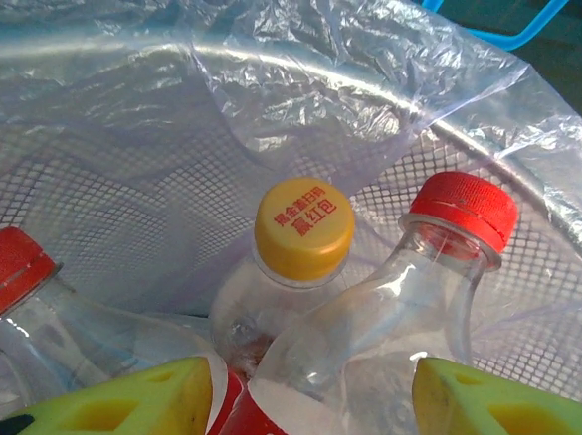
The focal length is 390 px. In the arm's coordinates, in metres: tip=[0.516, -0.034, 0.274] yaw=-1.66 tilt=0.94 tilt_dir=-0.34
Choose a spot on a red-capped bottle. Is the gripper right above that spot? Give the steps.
Red-capped bottle: at (376, 318)
Going straight down, the gripper lands at: (300, 382)
Gap right in the picture ≈ 0.020 m
Gap up in the picture ≈ 0.018 m
Picture right, in the arm's axes = (cos(yaw), sin(yaw)) = (cos(-1.66), sin(-1.66)) = (-0.089, -0.996)
Picture up, in the arm's axes = (-sin(yaw), cos(yaw)) = (0.996, -0.089)
Move = gap right × picture right + gap up × picture up = 0.020 × (-0.089, -0.996) + 0.018 × (0.996, -0.089) = (0.016, -0.022) m
Target = tip + move = (0.516, -0.034) + (0.016, -0.022) = (0.532, -0.056) m
Length of the move = √(0.016² + (-0.022)²) = 0.027 m
Lined up (within 0.02 m)? 0.027 ≥ 0.02, so no
